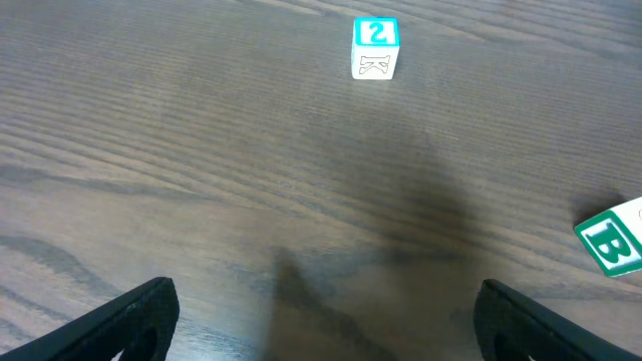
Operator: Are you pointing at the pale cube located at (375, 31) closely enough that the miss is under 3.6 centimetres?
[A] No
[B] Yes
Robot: A
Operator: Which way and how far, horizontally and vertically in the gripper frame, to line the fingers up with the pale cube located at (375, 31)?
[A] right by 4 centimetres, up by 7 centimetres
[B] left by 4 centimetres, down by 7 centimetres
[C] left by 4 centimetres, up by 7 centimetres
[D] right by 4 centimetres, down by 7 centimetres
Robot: A
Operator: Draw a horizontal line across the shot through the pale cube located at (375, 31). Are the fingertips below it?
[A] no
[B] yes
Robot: B
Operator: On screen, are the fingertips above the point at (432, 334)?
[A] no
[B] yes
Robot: B
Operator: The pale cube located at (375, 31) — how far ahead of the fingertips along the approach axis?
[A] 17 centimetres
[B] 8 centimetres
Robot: A
